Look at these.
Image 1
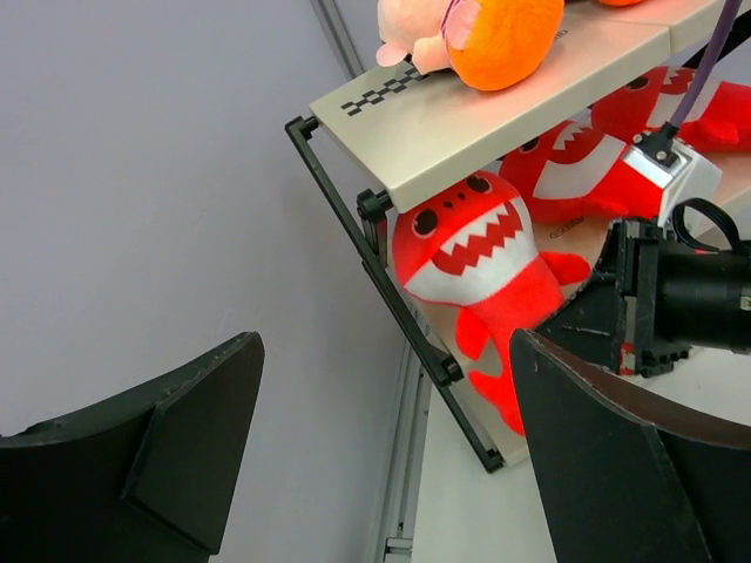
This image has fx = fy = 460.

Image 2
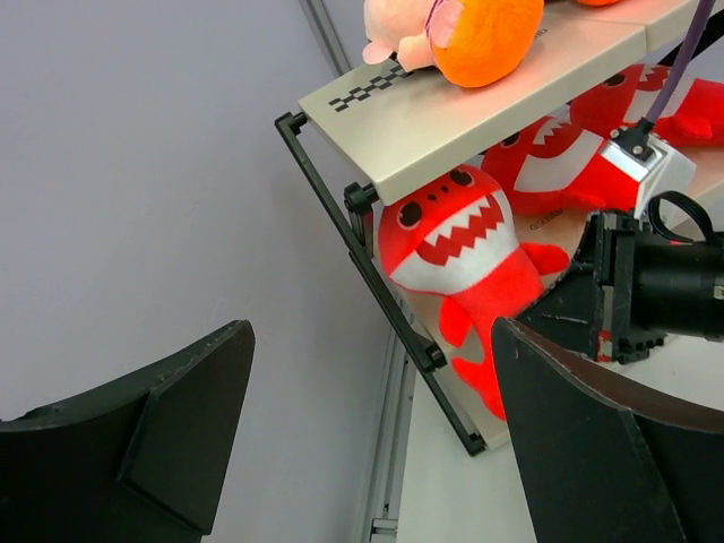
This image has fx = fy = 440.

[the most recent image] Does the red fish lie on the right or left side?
right
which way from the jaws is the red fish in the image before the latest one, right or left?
right
